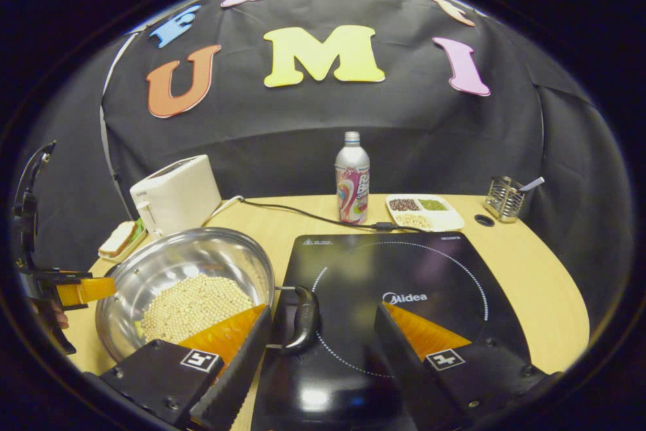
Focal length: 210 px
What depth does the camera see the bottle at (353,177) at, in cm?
Around 35.2 cm.
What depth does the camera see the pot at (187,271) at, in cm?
Around 27.2 cm.
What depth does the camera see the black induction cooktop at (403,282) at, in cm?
Around 21.7 cm.
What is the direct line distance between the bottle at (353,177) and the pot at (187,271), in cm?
The distance is about 33.1 cm.
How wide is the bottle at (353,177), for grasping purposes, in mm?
I'd put it at 60 mm.
